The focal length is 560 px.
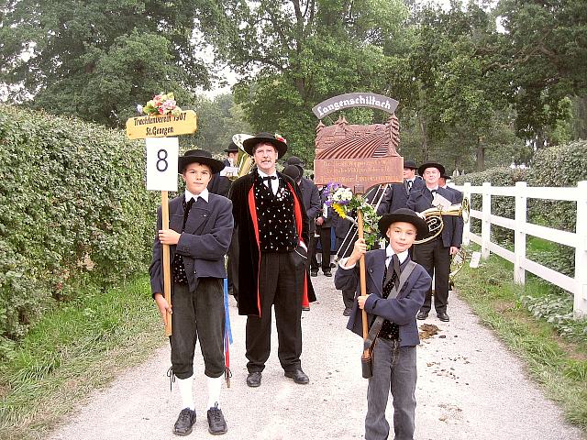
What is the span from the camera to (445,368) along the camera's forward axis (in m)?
5.17

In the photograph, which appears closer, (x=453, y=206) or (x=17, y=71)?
(x=453, y=206)

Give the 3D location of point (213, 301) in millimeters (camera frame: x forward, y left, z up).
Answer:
(3945, 566, -572)

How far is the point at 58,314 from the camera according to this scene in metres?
5.93

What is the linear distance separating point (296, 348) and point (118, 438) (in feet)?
5.61

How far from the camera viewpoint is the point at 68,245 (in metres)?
6.14

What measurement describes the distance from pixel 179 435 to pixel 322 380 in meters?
1.49

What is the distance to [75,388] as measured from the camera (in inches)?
181

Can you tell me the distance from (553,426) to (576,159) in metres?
4.74

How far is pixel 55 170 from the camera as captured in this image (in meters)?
5.90

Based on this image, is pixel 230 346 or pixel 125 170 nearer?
pixel 230 346

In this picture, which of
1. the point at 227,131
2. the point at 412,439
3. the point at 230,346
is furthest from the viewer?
the point at 227,131

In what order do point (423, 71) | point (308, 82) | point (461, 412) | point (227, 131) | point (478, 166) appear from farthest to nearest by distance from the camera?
point (227, 131), point (478, 166), point (308, 82), point (423, 71), point (461, 412)

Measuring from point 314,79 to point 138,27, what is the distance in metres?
10.5

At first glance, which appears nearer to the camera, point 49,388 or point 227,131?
point 49,388

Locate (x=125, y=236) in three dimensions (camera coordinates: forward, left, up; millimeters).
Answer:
(7812, 2351, -237)

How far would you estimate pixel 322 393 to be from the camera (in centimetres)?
460

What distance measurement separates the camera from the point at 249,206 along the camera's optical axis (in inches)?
189

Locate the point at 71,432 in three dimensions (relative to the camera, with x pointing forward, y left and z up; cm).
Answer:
(387, 154, -147)

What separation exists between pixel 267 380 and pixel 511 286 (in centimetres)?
480

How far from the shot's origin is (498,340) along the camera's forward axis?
6023 millimetres

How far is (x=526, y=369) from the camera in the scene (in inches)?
199

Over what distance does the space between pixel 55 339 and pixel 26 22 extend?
2576cm
